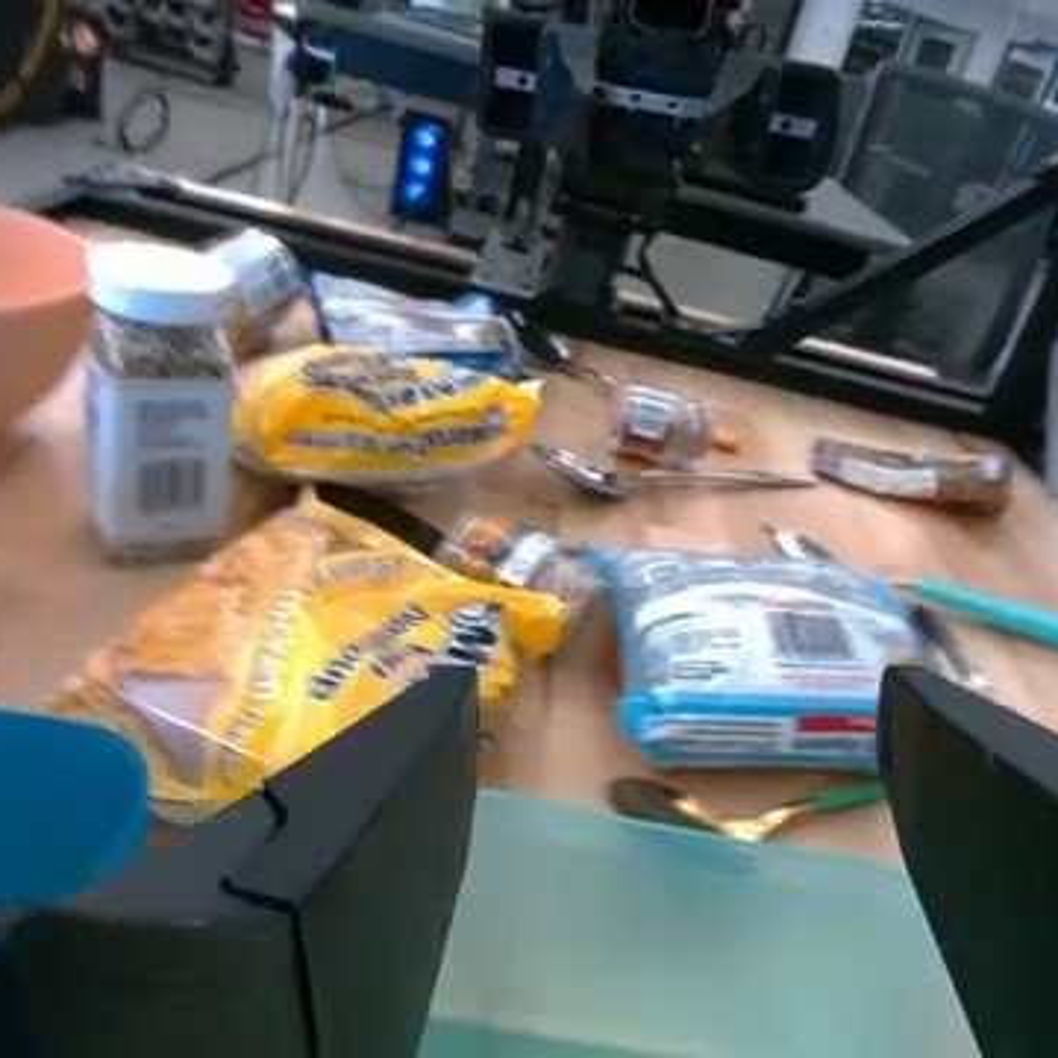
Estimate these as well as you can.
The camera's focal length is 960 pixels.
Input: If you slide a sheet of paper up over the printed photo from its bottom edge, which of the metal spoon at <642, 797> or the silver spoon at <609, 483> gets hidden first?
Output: the metal spoon
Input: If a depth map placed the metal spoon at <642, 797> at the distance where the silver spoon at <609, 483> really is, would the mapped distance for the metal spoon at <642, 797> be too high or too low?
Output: too high
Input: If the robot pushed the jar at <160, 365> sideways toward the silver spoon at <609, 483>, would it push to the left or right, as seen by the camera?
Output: right
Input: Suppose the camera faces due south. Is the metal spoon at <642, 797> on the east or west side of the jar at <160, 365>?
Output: west
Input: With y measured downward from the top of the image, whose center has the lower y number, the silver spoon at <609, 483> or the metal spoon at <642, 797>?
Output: the silver spoon
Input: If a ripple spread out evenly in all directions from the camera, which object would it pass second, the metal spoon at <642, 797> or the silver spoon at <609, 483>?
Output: the silver spoon
